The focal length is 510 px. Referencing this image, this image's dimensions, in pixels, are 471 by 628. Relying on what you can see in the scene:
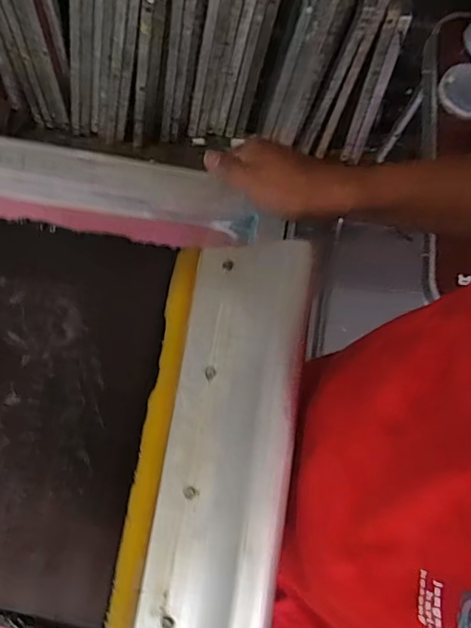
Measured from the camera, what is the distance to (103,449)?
405mm

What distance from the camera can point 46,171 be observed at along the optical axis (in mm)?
461

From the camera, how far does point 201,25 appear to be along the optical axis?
4.130 ft

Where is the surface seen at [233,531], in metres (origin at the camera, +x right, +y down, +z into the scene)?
(-0.004, 0.163, 0.354)

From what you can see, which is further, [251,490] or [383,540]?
[251,490]

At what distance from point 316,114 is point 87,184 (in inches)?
44.07

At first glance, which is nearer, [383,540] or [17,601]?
[383,540]

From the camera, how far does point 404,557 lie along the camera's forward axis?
0.938 ft

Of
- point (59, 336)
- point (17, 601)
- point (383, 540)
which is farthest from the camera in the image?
point (59, 336)

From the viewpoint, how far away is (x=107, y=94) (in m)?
1.390

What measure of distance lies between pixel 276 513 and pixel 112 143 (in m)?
1.398

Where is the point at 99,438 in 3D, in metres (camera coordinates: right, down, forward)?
(-0.119, 0.110, 0.406)

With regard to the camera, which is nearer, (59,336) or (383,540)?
(383,540)

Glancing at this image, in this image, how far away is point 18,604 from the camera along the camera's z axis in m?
0.344

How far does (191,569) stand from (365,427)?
0.159 meters

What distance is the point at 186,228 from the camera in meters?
0.496

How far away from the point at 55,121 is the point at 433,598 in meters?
1.547

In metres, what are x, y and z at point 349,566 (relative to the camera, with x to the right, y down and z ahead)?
(0.070, 0.165, 0.317)

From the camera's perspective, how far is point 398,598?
285 millimetres

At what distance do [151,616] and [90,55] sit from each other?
1.304 m

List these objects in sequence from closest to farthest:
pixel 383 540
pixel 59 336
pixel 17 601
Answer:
pixel 383 540
pixel 17 601
pixel 59 336

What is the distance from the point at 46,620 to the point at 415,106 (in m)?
1.324

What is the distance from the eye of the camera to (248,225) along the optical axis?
0.505 metres
